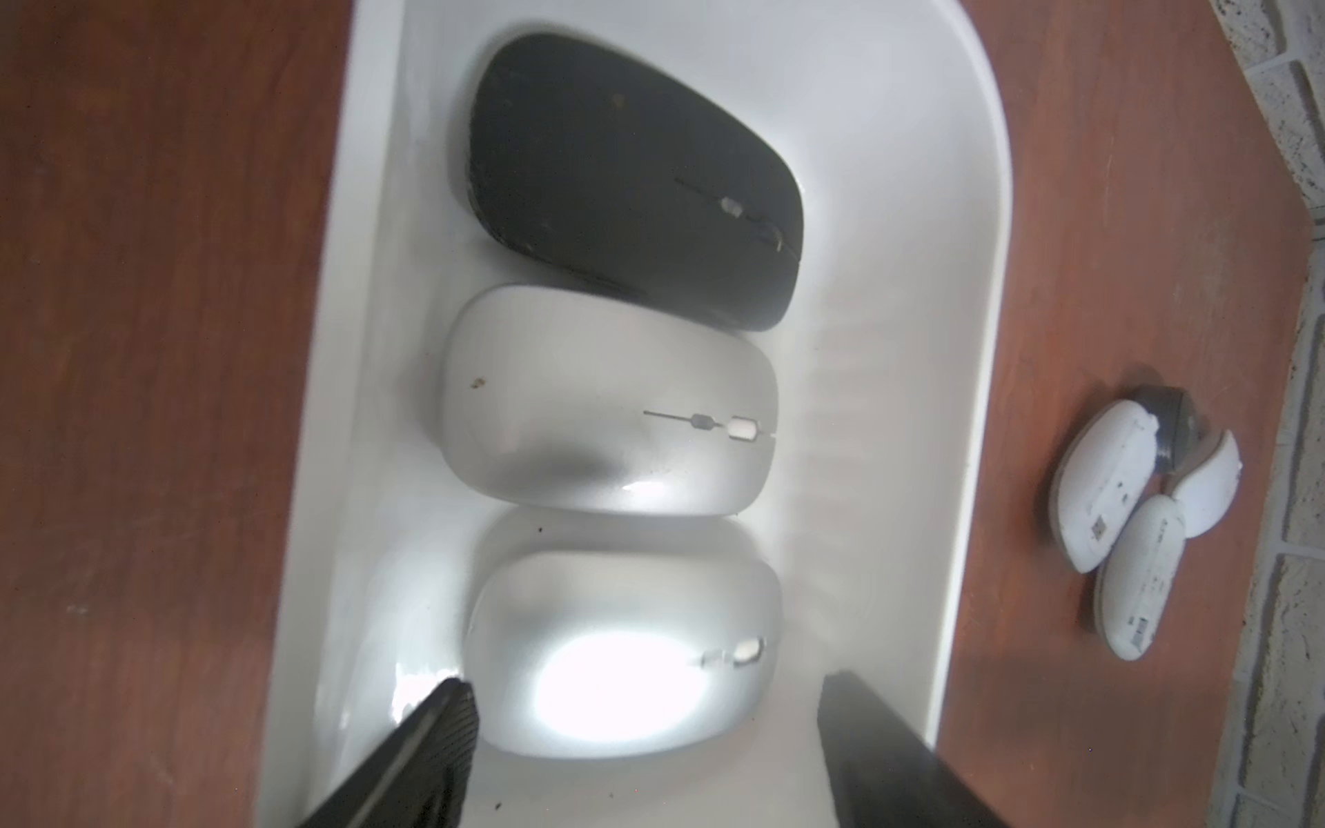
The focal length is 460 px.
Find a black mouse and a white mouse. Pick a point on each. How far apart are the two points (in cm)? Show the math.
Black mouse: at (623, 182), depth: about 12.2 cm
White mouse: at (609, 406), depth: about 12.3 cm
Difference across the image: about 5.5 cm
Depth difference = 12.3 - 12.2 = 0.1 cm
Straight-line distance = sqrt(difference across the image^2 + depth difference^2) = sqrt(5.5^2 + 0.1^2) = 5.5 cm
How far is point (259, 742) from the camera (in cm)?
11.6
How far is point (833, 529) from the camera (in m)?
0.166
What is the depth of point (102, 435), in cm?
9.9
